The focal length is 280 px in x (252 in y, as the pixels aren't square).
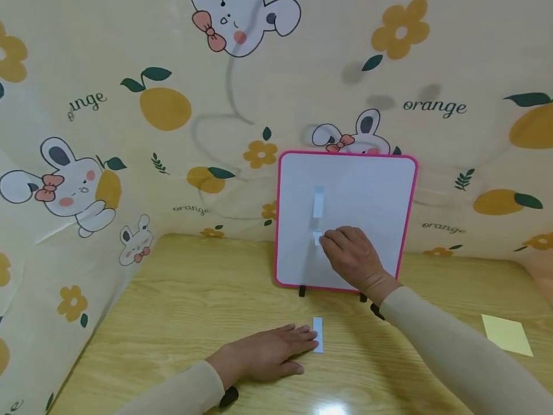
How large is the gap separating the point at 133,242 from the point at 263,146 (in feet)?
1.447

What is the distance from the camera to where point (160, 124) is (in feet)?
1.616

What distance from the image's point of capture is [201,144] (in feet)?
1.786

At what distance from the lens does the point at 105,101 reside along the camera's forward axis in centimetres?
49.0

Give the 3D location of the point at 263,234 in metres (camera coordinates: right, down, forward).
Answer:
(-0.035, 0.085, 0.781)

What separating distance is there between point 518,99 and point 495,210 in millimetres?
277

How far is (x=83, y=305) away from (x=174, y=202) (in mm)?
296

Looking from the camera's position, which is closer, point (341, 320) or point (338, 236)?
point (338, 236)

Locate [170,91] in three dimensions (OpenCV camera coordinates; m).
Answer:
(-0.169, -0.204, 0.444)

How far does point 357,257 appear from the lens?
0.470 meters

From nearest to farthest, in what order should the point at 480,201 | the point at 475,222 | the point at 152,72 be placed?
the point at 152,72 → the point at 480,201 → the point at 475,222

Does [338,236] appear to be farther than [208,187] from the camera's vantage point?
No

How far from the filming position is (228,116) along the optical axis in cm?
49.0

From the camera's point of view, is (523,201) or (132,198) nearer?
(523,201)

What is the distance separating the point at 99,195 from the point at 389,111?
56.7cm

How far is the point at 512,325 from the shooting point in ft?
1.846

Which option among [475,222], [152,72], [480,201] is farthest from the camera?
[475,222]

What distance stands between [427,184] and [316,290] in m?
0.357

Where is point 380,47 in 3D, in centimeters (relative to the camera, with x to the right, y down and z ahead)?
(14.7, -25.0, 38.3)

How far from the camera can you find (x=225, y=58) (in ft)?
1.360

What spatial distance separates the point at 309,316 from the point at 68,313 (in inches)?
18.34

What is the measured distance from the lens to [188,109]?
0.474m

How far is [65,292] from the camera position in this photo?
1.698 ft
